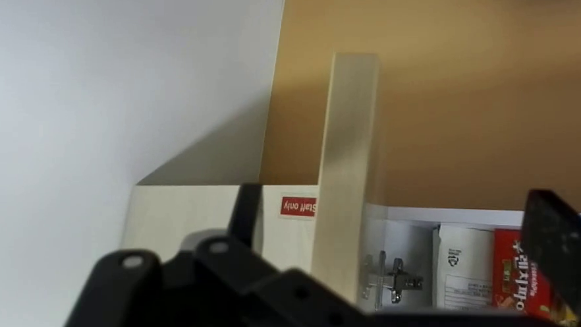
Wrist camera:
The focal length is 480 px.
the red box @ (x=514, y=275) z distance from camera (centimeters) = 49.4
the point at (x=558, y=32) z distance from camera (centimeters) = 74.9
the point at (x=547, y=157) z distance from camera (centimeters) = 72.5
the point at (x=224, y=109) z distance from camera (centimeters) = 110.6
